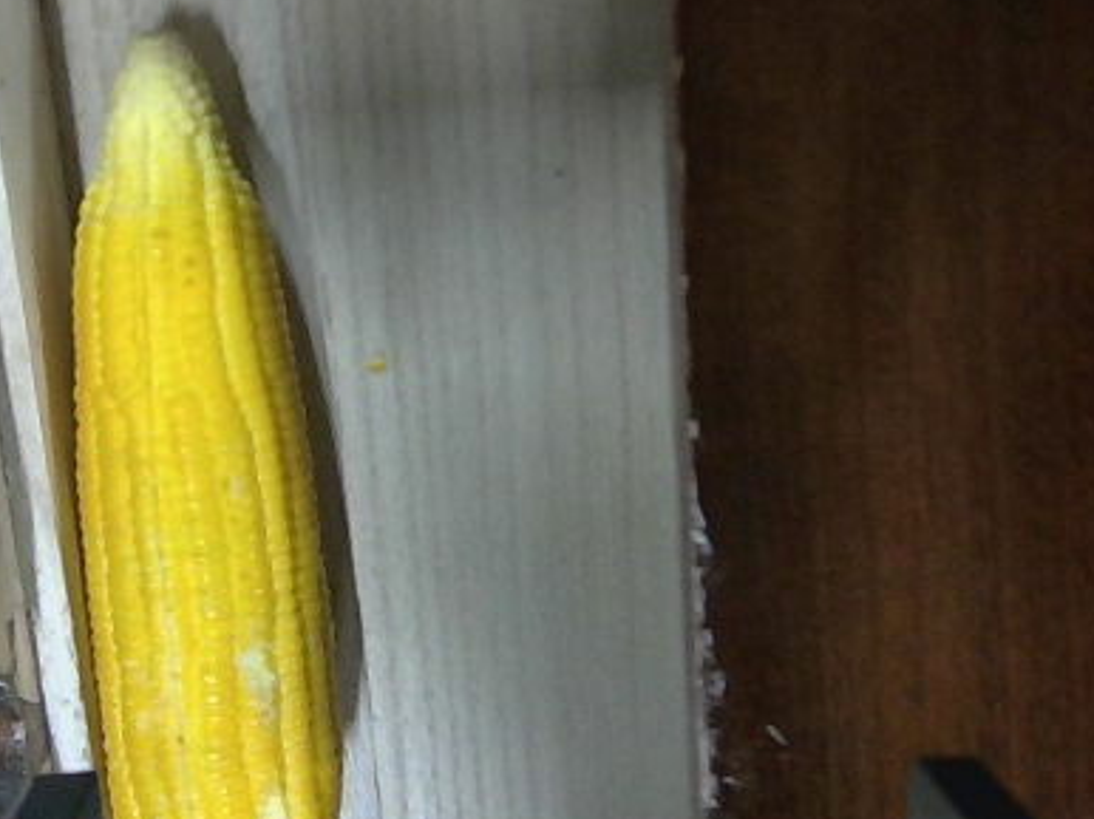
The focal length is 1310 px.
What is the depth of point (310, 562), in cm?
28.2
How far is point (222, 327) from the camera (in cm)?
26.5
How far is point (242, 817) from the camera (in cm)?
27.6
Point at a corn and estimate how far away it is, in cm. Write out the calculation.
Position in the image: (205, 593)
Edge pixels: (80, 476), (306, 457)
Apparent size = sqrt((306 - 80)**2 + (476 - 457)**2) = 227 px
Actual size ~ 4.7 cm
Distance = focal length * actual size / apparent size = 1310 * 4.7 / 227 = 27.1 cm
